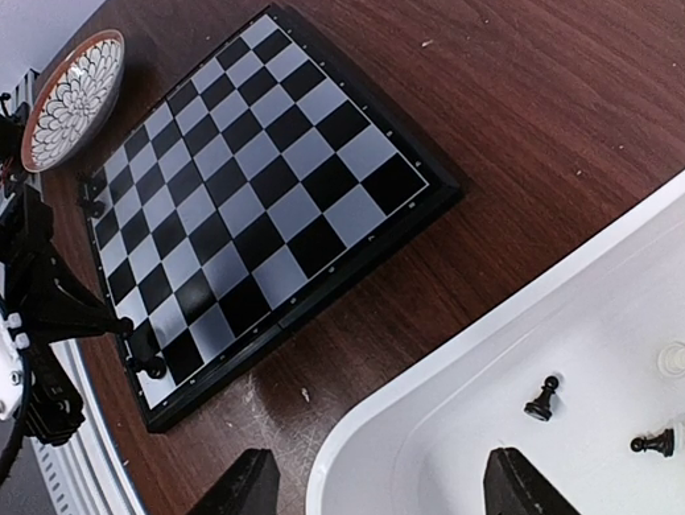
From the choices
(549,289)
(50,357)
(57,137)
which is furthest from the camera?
(57,137)

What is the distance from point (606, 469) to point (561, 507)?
0.18m

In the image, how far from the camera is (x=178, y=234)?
1.104 ft

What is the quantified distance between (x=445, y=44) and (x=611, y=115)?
0.454 feet

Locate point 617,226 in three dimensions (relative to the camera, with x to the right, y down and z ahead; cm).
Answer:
(11.2, -1.2, 15.9)

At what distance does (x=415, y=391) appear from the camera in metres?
0.18

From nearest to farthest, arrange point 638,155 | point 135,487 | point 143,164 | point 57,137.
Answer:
point 638,155 < point 135,487 < point 143,164 < point 57,137

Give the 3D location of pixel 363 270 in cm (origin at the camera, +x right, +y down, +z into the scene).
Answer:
(1.3, 0.8, 27.6)

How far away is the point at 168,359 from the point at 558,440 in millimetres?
264

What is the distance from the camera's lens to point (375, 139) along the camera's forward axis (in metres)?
0.29

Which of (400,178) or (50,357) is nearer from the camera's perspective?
(50,357)

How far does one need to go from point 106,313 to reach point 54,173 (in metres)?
0.32

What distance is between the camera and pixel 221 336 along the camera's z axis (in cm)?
29.6

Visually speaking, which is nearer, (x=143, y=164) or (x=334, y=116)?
(x=334, y=116)

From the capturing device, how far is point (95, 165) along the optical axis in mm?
447

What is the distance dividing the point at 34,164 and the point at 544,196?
560 millimetres

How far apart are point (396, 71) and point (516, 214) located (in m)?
0.15

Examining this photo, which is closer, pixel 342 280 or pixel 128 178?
pixel 342 280

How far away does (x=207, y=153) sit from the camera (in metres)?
0.35

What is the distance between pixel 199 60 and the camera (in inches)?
16.73

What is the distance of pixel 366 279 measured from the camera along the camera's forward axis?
284mm

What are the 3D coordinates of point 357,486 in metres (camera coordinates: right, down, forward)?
(0.005, 0.108, 0.193)

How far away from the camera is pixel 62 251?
42.8cm
